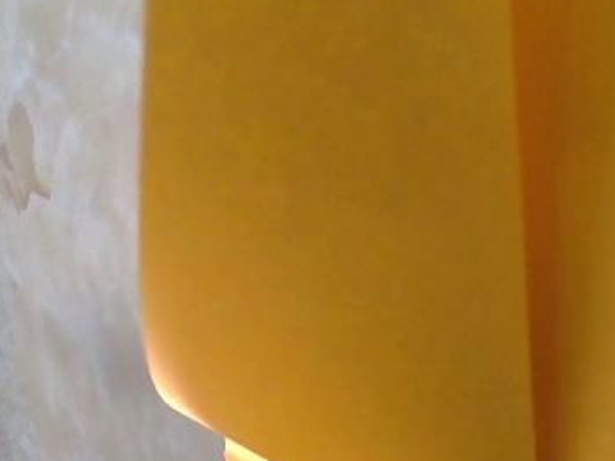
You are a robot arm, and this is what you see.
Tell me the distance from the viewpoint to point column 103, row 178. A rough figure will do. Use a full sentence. From the viewpoint of this photo, point column 103, row 178 is 14 cm away.
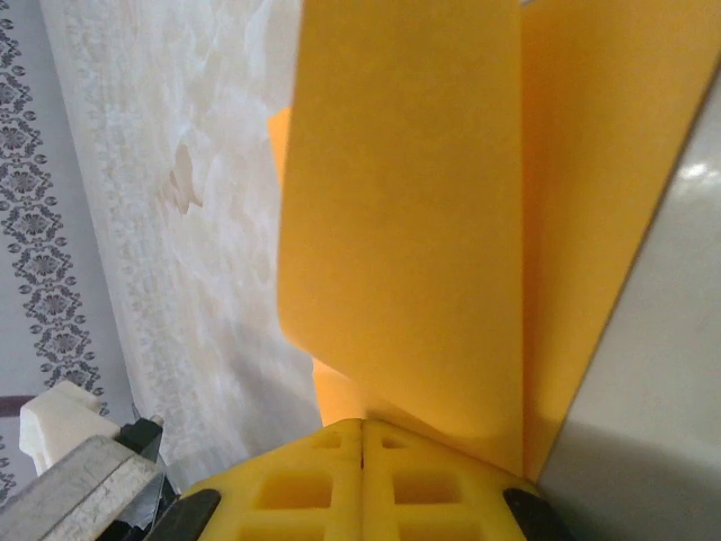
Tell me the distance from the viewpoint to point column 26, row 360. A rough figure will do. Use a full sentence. From the viewpoint of this photo, point column 26, row 360 is 63 cm away.
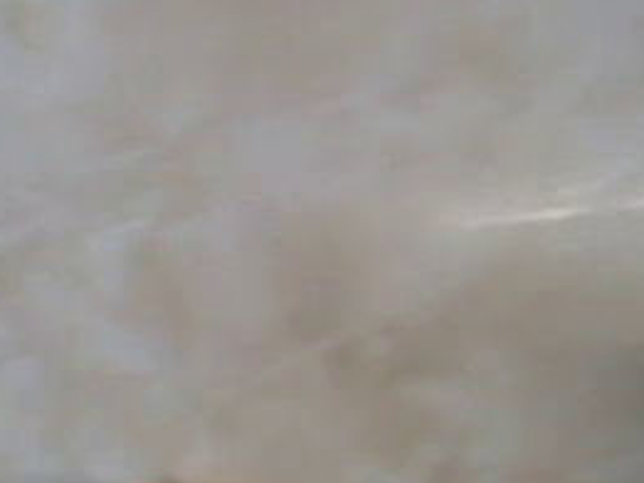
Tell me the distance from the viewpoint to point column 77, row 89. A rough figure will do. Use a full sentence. From the viewpoint of this photo, point column 77, row 89 is 19 cm away.
